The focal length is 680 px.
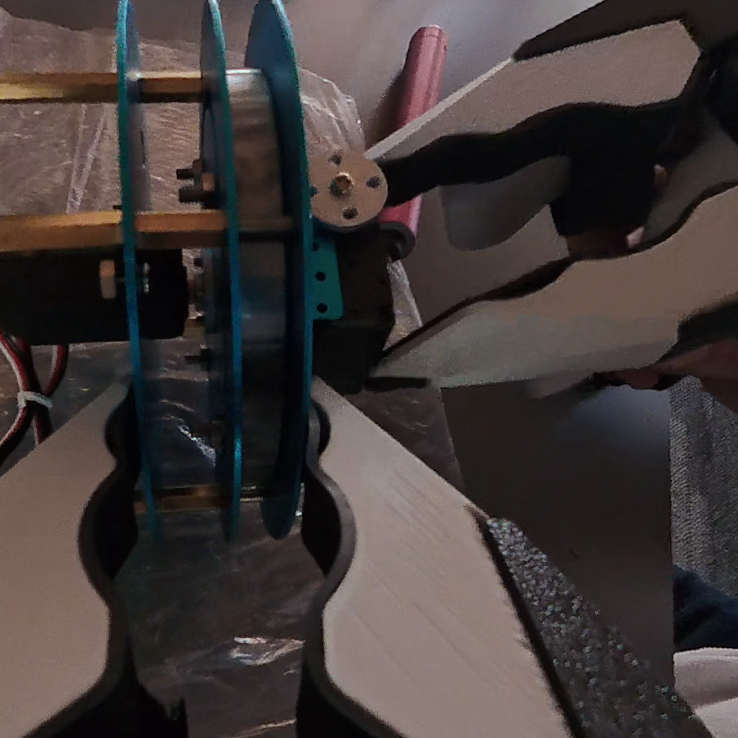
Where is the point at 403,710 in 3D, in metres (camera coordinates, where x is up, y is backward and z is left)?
(-0.035, -0.068, -0.003)

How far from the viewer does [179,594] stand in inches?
7.00

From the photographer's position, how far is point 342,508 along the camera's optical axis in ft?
0.32

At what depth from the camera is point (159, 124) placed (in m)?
0.28

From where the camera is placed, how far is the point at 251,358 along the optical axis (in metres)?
0.12

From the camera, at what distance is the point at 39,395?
0.17 meters

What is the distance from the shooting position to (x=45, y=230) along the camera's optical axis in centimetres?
10.8

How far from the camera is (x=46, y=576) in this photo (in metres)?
0.07

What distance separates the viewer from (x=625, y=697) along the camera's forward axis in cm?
7.4

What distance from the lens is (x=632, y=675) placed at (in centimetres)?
7.7
